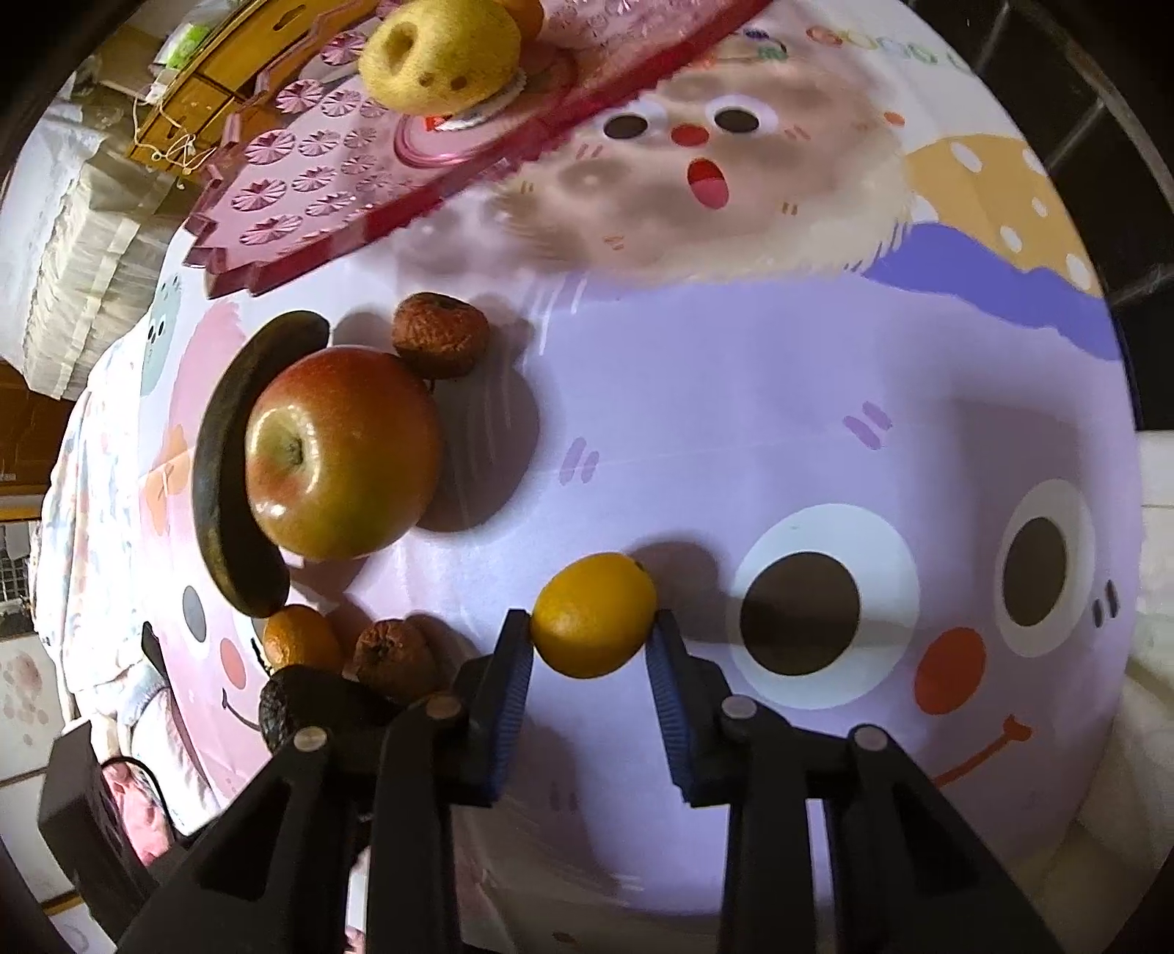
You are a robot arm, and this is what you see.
Swinging the camera to the right, is the apple at (x=340, y=452) lost from view earlier or later than the middle of the current shot?
a) later b) earlier
b) earlier
To move the apple at (x=340, y=452) farther from the middle of the picture, which way would it have to go, right or left?
a) left b) right
a) left
